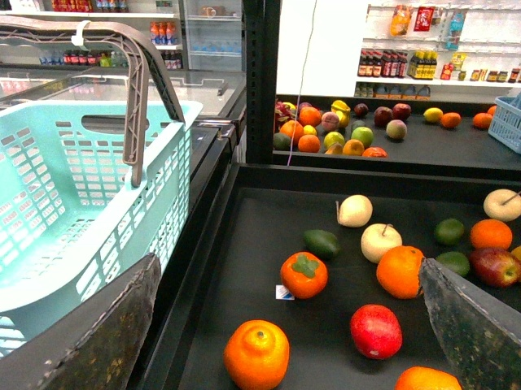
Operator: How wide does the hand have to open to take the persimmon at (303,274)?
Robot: roughly 8.3 centimetres
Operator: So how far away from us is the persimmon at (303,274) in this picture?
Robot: roughly 58.4 centimetres
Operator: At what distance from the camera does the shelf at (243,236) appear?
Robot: roughly 76.7 centimetres
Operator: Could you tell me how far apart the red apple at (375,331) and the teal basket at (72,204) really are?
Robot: roughly 52.9 centimetres
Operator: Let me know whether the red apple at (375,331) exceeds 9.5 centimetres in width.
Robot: no
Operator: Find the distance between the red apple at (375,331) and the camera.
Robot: roughly 48.5 centimetres
